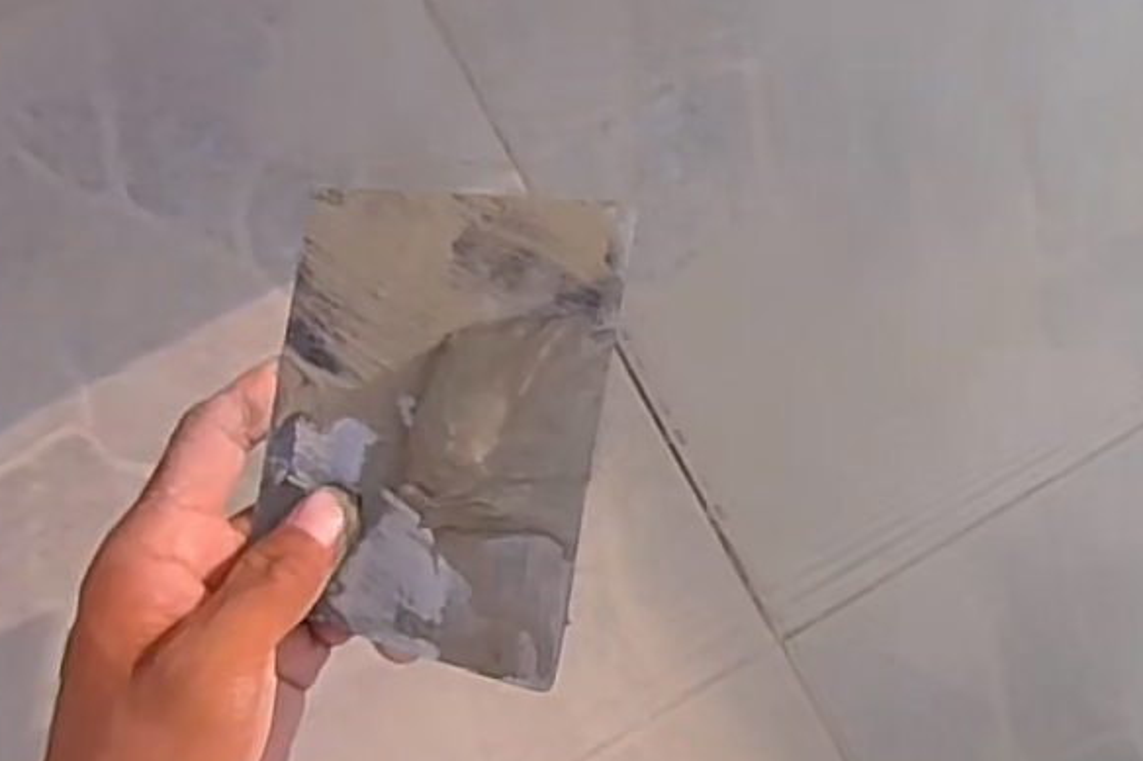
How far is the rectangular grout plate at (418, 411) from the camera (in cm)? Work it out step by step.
Edge pixels: (473, 194), (395, 653)
Real size ≈ 13.2 cm
Size in the image = √((473 - 395)² + (653 - 194)²) = 466 px
Focal length ≈ 1130 px
Depth = focal length × real size / size in the image = 1130 × 13.2 / 466 = 32.0 cm
